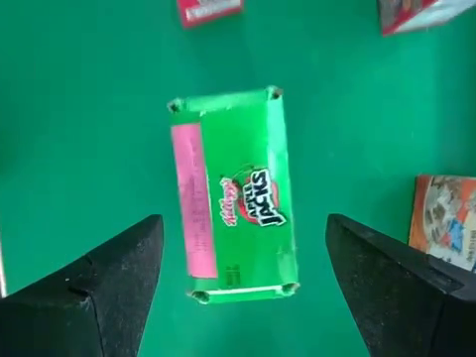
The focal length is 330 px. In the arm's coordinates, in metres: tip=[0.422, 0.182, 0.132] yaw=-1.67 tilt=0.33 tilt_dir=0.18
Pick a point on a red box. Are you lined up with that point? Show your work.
Red box: at (408, 15)
Going straight down, the gripper lands at: (253, 196)
Offset right in the picture ≈ 0.096 m
Offset up in the picture ≈ 0.117 m
Picture right, in the arm's axes = (cos(yaw), sin(yaw)) = (cos(-1.67), sin(-1.67)) = (-0.099, -0.995)
Picture up, in the arm's axes = (-sin(yaw), cos(yaw)) = (0.995, -0.099)
Move = offset right × picture right + offset up × picture up = 0.096 × (-0.099, -0.995) + 0.117 × (0.995, -0.099) = (0.107, -0.107) m
Target = tip + move = (0.422, 0.182) + (0.107, -0.107) = (0.529, 0.075) m
Length of the move = √(0.107² + (-0.107)²) = 0.151 m
Lined up (within 0.02 m)? 0.151 ≥ 0.02, so no
